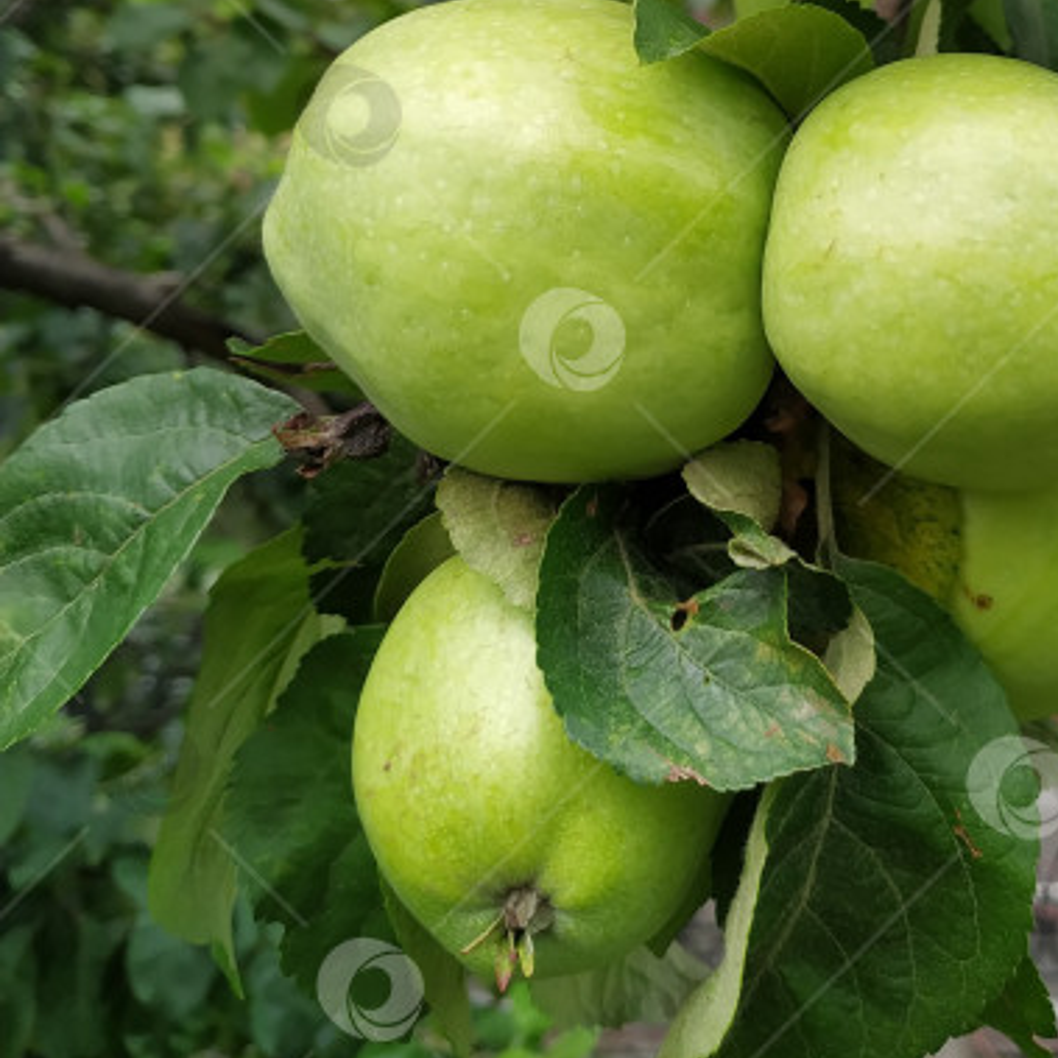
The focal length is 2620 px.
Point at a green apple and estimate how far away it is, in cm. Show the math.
Location: (534, 238)
Endpoints: (316, 93), (763, 389)
Span in pixels = √((763 − 316)² + (389 − 93)²) = 536 px
Actual span ≈ 7.0 cm
Distance from the camera = focal length × actual span ÷ span in pixels = 2620 × 7.0 ÷ 536 = 34.2 cm
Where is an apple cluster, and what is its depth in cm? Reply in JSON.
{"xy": [668, 341], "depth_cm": 34.2}
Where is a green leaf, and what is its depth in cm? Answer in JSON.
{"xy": [877, 880], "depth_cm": 35.5}
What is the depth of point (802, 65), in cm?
36.3
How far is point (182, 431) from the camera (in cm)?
39.1
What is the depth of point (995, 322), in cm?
32.5
